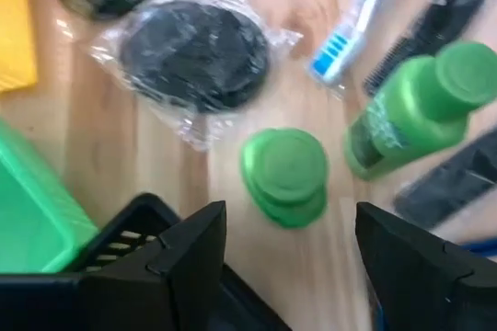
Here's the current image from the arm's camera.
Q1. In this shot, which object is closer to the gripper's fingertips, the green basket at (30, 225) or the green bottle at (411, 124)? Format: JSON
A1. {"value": "green bottle"}

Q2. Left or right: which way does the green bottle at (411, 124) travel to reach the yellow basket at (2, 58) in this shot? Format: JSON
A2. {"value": "left"}

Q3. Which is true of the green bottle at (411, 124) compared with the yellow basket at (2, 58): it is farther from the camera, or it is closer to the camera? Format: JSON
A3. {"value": "closer"}

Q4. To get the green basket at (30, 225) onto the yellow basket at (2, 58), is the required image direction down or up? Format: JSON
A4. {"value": "up"}

